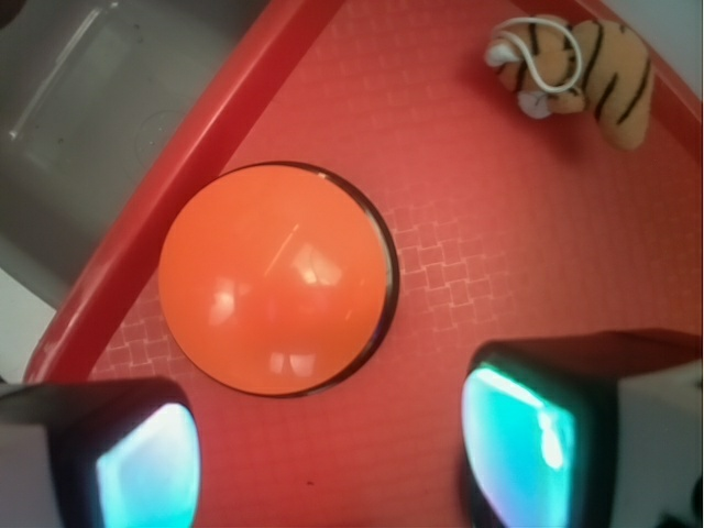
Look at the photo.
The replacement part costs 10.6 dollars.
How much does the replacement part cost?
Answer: The replacement part costs 10.6 dollars.
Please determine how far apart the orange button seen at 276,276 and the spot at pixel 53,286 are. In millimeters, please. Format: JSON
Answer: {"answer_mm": 110}
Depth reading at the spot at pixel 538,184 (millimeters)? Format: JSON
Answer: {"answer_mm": 140}
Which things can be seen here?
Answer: A round orange dome, a striped tiger toy, a red tray, a grey bin and two gripper fingers.
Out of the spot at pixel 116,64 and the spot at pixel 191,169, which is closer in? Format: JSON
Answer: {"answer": "spot at pixel 191,169"}
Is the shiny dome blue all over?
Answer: No, the dome is orange with a dark rim.
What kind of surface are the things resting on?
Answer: They are resting on a red tray with a textured pattern.
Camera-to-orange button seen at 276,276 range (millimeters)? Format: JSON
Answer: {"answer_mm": 106}
